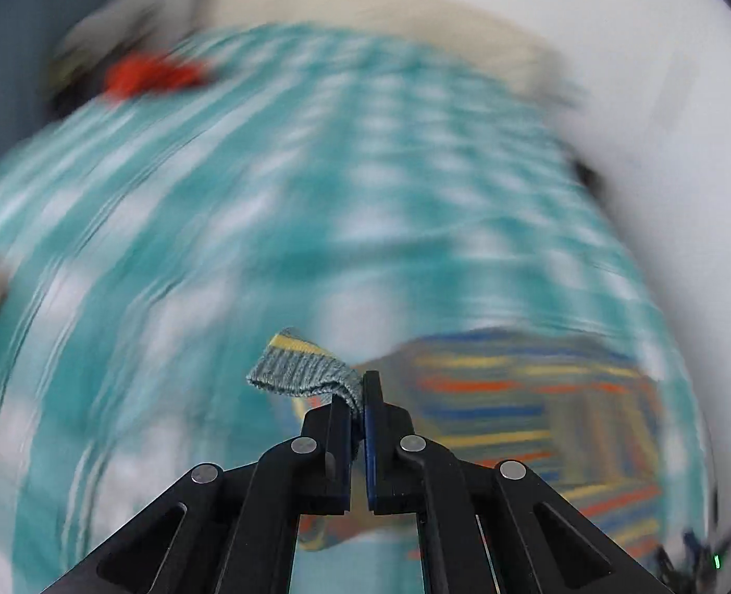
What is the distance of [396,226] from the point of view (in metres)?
0.420

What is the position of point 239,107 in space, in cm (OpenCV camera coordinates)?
(-32.0, -49.0, 67.1)

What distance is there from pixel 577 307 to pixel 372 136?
556 mm

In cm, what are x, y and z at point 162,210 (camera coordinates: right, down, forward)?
(-27.4, -11.7, 35.7)

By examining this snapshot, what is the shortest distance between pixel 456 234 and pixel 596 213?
634 millimetres

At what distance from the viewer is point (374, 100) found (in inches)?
33.76

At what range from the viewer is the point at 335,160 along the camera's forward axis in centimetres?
53.8

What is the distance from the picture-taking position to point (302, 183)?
45.8cm

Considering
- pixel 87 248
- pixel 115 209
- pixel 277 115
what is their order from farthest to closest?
pixel 277 115
pixel 115 209
pixel 87 248

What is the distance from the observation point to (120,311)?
250mm

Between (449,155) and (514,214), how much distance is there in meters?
0.248

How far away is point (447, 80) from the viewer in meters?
0.984

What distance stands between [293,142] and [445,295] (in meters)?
0.434

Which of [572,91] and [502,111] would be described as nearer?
[502,111]

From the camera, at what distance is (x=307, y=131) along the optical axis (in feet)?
2.037

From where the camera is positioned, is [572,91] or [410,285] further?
[572,91]

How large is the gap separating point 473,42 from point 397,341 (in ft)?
4.621

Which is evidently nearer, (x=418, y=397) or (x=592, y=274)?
(x=418, y=397)

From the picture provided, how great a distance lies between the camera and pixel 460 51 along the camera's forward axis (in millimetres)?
1038

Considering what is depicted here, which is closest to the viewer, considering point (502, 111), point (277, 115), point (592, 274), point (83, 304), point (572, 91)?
point (83, 304)

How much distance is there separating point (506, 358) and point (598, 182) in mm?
1719

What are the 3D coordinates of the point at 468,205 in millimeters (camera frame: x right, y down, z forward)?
(184, -162, 528)

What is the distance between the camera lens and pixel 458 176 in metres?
0.619
